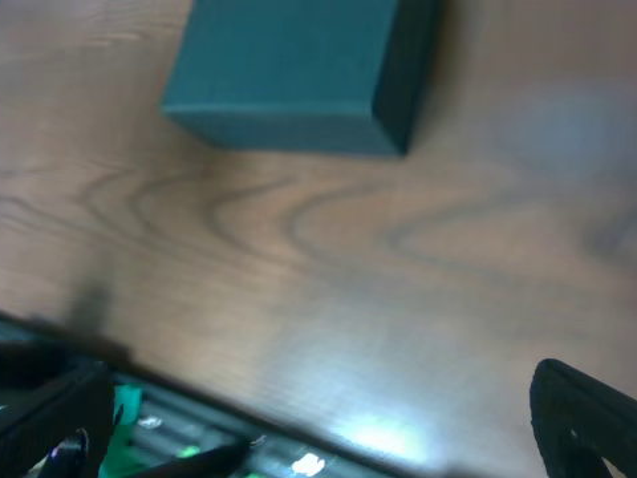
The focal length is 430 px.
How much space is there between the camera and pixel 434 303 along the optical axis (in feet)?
1.010

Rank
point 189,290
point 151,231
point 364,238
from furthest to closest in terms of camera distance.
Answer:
point 151,231 → point 189,290 → point 364,238

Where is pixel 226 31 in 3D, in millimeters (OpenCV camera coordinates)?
(-76, -171, 352)

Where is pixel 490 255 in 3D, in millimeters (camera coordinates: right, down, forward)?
(119, 11, 299)

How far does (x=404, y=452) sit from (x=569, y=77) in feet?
0.939

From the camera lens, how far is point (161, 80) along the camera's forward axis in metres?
0.511

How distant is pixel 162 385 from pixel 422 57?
36.8 centimetres

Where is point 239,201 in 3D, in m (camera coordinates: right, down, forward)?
(-0.075, -0.036, 0.412)

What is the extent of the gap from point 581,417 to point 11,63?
2.966ft

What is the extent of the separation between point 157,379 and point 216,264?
122 millimetres

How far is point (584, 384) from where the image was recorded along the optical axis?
0.264 ft

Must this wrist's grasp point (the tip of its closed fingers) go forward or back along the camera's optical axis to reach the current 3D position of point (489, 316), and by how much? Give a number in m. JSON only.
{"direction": "forward", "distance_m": 0.195}

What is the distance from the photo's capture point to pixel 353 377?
32.2 centimetres

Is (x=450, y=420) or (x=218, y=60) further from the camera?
(x=218, y=60)

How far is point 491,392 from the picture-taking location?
0.914 feet

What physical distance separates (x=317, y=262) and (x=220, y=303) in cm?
10.3

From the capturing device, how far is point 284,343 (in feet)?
1.163

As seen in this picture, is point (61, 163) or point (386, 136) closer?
point (386, 136)

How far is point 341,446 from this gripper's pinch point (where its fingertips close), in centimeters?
24.8

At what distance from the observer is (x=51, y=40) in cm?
66.1

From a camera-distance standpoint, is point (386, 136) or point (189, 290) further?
point (189, 290)

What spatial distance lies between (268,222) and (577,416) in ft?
1.081

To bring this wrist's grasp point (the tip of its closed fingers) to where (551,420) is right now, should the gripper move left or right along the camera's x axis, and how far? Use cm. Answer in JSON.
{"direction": "right", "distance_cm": 4.7}

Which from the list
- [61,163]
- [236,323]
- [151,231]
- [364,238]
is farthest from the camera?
[61,163]

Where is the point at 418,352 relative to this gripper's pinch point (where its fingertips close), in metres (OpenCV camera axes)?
(0.072, 0.046, 0.210)

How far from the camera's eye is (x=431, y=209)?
12.81 inches

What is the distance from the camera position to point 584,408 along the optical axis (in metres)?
0.076
